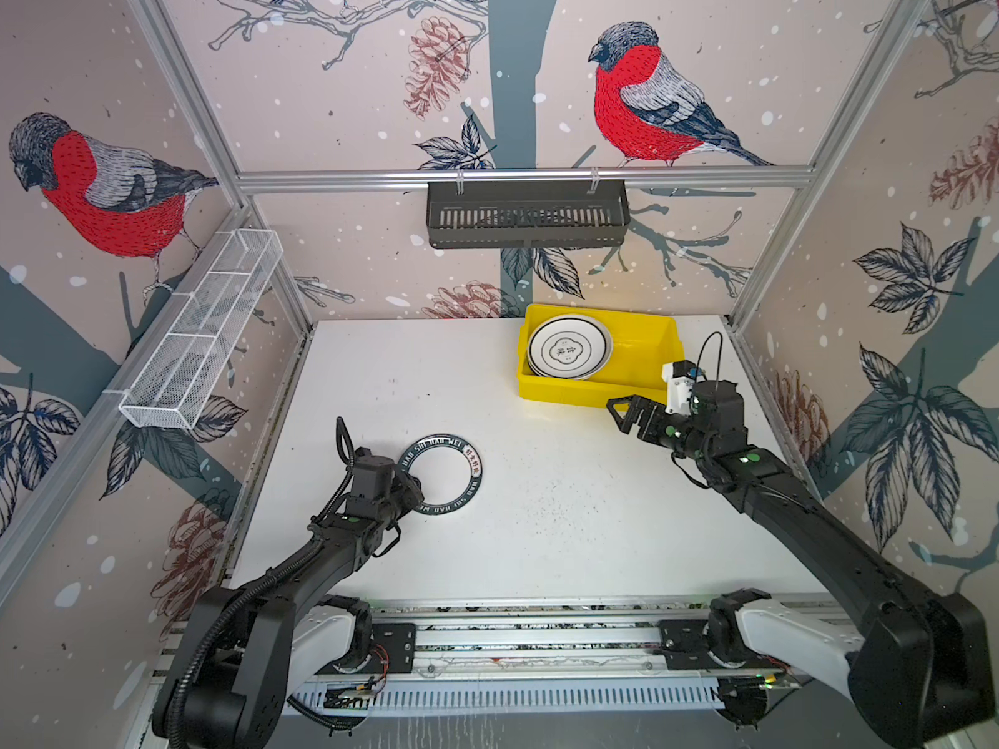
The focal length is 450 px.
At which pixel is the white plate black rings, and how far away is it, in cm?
(564, 347), 110.6 cm
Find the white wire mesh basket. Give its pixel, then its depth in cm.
(179, 376), 73.3 cm
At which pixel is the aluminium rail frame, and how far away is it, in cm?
(541, 639), 76.2 cm
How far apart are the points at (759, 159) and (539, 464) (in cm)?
80.0
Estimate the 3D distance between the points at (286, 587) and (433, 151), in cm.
83.5
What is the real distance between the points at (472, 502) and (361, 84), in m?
0.830
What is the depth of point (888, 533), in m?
0.788
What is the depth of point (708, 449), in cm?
63.1
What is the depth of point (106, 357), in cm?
67.3
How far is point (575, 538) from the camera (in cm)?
86.7
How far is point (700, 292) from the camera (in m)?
1.232
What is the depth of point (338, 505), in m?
0.703
